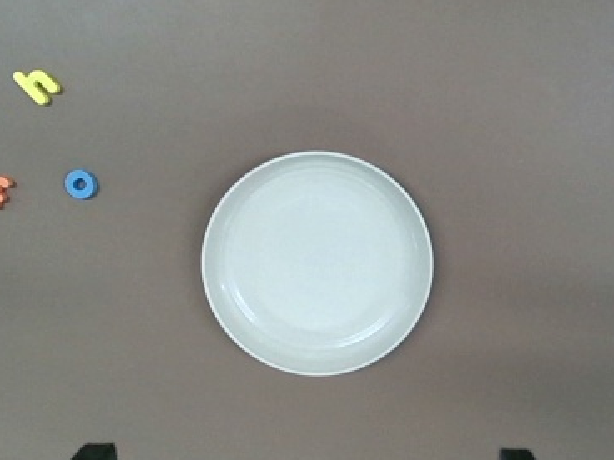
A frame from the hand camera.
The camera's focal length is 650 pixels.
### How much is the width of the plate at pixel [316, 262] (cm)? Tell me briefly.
Around 19.9 cm, I'd say.

